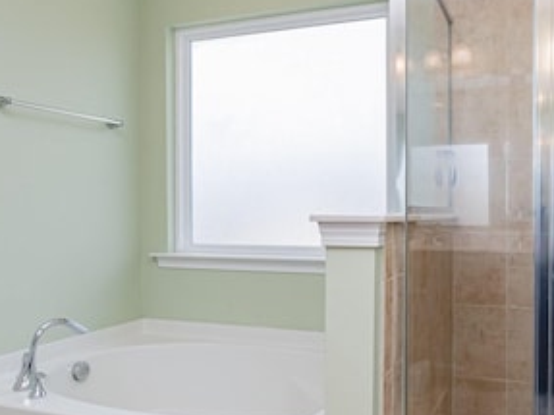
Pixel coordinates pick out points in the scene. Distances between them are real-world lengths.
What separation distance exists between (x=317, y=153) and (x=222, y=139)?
559mm

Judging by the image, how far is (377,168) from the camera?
241 cm

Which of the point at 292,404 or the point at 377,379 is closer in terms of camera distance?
the point at 377,379

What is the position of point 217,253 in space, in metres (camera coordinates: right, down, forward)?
(-0.29, 0.24, 2.79)

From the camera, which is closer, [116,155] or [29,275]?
[29,275]

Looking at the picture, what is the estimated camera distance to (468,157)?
183 cm

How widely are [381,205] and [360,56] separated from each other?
28.2 inches

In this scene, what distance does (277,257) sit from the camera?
8.42 ft

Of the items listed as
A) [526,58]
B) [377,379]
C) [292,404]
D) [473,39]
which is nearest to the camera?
[377,379]

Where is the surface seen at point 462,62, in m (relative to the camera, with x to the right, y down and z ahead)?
(0.71, -0.54, 1.91)

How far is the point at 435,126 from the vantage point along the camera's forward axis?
1718mm

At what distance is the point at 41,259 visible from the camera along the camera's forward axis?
2423 mm

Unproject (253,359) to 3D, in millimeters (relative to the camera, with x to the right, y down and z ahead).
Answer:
(-91, 714, 2471)

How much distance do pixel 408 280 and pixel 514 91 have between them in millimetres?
784

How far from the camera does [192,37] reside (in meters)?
2.92

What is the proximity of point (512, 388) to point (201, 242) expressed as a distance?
5.60 ft

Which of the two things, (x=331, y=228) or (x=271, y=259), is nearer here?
(x=331, y=228)

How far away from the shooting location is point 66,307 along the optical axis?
99.3 inches

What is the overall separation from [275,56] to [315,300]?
4.07 feet

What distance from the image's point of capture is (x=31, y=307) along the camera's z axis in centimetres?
238

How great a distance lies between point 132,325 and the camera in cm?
285

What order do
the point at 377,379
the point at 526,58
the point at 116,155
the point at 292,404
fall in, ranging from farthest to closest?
the point at 116,155 → the point at 292,404 → the point at 526,58 → the point at 377,379

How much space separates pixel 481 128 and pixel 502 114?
0.29 ft
